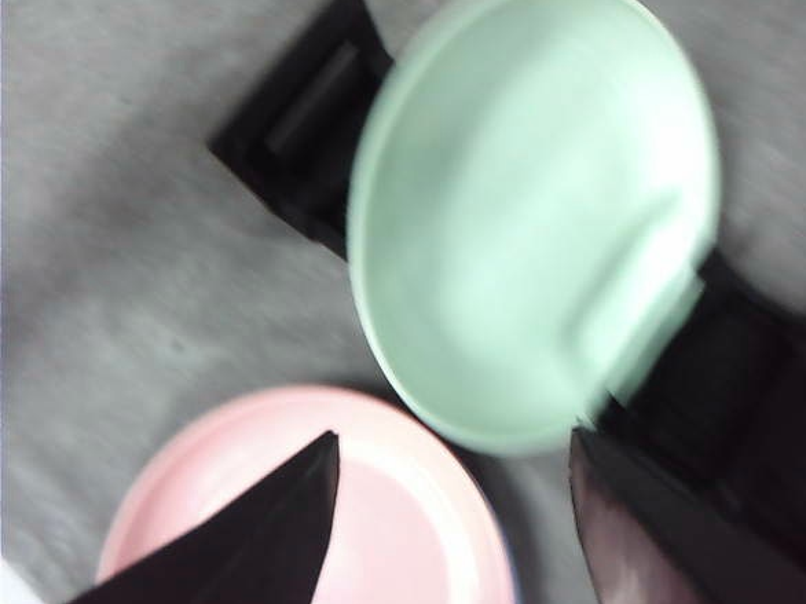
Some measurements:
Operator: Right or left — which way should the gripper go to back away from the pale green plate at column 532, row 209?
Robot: left
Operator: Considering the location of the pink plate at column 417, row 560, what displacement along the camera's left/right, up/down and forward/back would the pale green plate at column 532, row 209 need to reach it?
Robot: 56 millimetres to the left, then 177 millimetres down, then 30 millimetres forward
